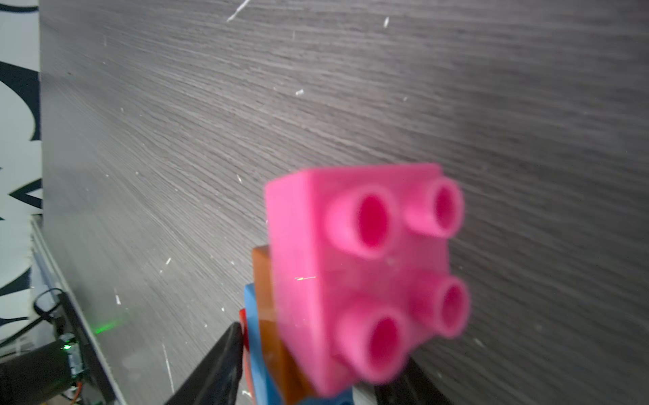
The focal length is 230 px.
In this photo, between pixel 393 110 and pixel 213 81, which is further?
pixel 213 81

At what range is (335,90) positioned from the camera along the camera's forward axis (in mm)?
94

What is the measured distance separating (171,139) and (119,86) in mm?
91

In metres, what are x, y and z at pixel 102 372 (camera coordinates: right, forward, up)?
(-0.272, 0.289, -0.201)

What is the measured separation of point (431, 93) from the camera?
7.8 centimetres

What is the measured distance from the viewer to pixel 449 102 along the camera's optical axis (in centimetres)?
7.5

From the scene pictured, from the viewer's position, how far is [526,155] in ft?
0.220

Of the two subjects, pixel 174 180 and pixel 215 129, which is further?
pixel 174 180

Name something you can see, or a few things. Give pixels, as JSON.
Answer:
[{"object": "pink brick", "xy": [362, 280]}]

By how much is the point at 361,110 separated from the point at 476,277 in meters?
0.069

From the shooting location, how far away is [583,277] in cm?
6.3

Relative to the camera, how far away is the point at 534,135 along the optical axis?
0.215 ft

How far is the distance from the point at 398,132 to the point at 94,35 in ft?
0.976

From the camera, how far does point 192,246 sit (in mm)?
160

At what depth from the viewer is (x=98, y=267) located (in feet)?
0.895

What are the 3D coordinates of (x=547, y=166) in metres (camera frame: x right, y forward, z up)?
(0.066, 0.065, 0.010)

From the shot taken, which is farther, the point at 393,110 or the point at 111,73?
the point at 111,73

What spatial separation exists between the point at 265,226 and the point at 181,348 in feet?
0.466
